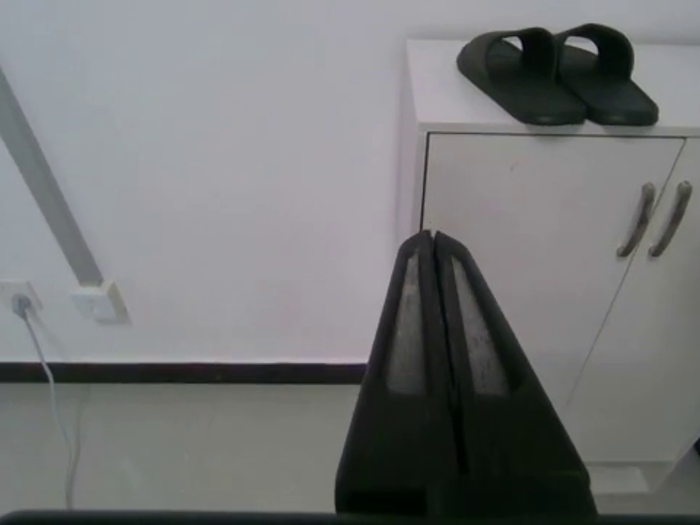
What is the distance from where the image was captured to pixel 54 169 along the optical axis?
0.692 meters

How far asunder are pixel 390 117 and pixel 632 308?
37.6 cm

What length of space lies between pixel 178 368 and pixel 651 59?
91.7 centimetres

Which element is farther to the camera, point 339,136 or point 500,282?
point 339,136

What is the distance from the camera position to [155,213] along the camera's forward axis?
73.2 centimetres

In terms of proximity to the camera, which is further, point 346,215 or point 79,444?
point 79,444

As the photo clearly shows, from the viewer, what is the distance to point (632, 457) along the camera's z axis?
70.5cm

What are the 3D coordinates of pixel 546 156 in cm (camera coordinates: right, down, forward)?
(16.2, -8.8, 37.8)

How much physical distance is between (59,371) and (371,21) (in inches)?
34.43

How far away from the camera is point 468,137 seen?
0.368 m

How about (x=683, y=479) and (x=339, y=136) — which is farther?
(x=683, y=479)

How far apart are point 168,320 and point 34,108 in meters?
0.391

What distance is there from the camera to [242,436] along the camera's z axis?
900mm

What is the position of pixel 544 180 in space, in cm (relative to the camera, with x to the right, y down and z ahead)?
(16.7, -7.1, 39.1)

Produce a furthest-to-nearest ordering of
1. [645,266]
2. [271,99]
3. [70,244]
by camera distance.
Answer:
[70,244]
[271,99]
[645,266]

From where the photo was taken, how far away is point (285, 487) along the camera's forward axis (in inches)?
32.77

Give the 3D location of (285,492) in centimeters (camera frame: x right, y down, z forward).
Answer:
(-11.2, 40.0, 82.7)

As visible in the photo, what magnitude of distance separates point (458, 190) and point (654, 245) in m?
0.212

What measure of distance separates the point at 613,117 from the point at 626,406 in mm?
435

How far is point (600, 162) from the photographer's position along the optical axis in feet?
1.247

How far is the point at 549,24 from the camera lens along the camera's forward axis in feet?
1.799

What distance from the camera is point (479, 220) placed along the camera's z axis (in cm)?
41.9

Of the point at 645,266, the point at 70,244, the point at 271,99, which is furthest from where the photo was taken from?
the point at 70,244
